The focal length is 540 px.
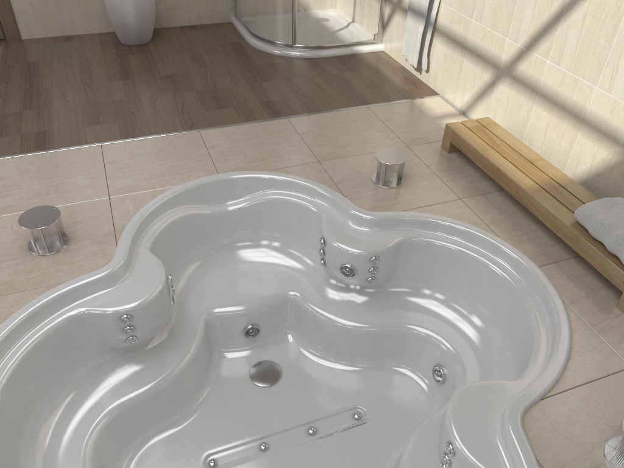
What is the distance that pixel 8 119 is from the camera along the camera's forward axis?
2926 millimetres

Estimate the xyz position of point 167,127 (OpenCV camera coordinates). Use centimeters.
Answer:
(-78, -57, 291)

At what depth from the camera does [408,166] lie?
2.68 meters

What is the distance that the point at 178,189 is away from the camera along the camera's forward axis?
242 cm

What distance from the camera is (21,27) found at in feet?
12.5

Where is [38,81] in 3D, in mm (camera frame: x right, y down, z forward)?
(-1677, -937, 3316)

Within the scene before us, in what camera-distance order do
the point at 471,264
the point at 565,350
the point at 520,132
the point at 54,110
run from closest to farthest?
the point at 565,350
the point at 471,264
the point at 520,132
the point at 54,110

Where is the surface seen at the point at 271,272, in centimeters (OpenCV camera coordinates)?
(-20, 19, 263)

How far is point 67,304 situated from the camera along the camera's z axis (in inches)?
76.5

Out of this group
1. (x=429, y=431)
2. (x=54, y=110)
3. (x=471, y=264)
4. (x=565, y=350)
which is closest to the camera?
(x=565, y=350)

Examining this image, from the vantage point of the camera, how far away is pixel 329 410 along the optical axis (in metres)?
2.32

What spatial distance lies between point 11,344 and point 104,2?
264cm

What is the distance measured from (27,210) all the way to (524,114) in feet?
7.55

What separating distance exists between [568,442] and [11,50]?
3963 millimetres

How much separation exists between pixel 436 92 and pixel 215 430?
2359 millimetres

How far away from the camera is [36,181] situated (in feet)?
8.11

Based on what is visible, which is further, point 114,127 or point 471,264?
point 114,127

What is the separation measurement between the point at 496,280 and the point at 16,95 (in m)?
2.83

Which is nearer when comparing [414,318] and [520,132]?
[414,318]

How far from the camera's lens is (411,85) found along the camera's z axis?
3457 mm

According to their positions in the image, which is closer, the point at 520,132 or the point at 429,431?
the point at 429,431

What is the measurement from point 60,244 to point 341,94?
1.89m

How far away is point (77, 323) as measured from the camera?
1.95 m
